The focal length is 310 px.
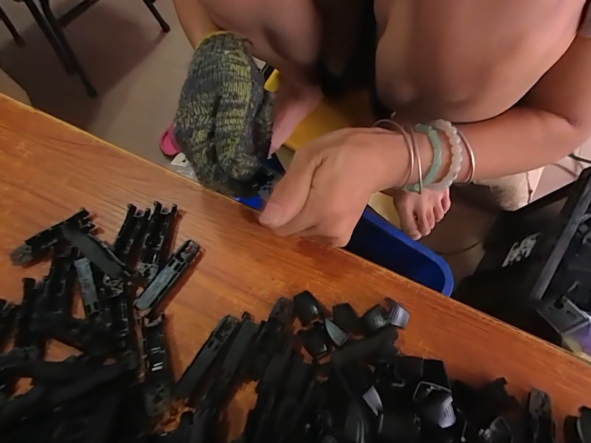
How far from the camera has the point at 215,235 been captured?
0.865 feet

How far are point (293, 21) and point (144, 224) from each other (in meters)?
0.202

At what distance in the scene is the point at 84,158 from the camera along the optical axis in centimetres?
28.4

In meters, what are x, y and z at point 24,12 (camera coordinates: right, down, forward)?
(-1.050, -0.811, 1.194)

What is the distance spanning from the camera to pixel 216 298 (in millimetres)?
250

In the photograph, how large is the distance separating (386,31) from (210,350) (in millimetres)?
265

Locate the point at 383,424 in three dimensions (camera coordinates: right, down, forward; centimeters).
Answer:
(5.4, 12.4, 19.7)

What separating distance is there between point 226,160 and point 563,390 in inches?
11.31

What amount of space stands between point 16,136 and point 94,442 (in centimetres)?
27.1

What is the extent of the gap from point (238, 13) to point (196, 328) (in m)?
0.242

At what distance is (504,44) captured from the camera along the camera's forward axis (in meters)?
0.167

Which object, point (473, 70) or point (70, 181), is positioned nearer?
point (473, 70)

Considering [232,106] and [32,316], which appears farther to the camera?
[32,316]

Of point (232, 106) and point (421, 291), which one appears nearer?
point (232, 106)

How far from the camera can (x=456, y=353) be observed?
0.238 m

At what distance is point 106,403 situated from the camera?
0.203 m

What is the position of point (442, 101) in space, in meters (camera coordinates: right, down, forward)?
(0.109, -0.089, 0.233)

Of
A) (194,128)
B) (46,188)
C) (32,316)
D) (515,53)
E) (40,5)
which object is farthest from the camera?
(40,5)

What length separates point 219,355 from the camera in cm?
22.8

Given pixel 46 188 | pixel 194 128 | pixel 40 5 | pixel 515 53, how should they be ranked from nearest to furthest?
pixel 515 53, pixel 194 128, pixel 46 188, pixel 40 5

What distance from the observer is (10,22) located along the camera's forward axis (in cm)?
111.5

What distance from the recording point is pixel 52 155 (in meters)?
0.284

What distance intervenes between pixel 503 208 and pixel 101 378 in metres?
0.970
